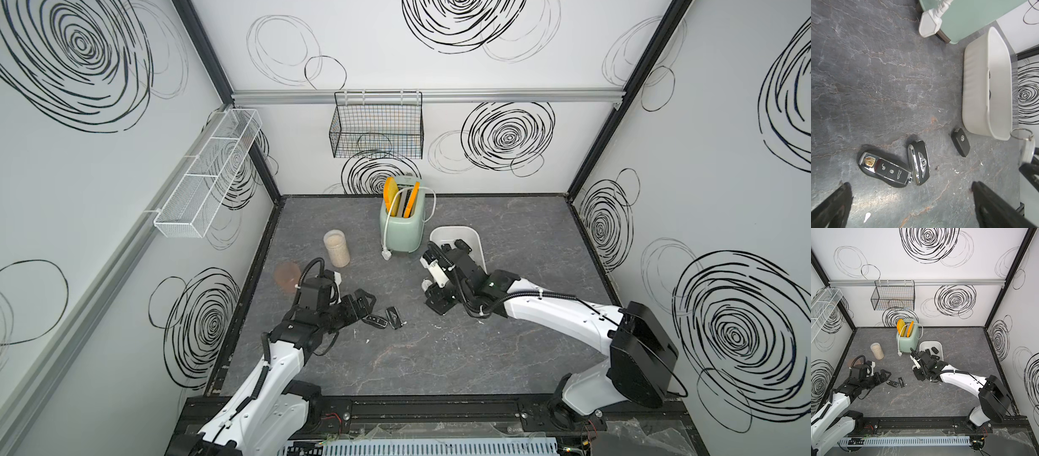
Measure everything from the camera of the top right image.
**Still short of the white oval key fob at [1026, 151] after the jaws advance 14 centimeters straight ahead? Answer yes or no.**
No

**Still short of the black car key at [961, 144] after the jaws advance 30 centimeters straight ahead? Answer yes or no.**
No

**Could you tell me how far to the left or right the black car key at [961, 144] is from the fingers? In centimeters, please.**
Right by 10.7 centimeters

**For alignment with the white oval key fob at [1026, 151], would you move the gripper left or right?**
Right

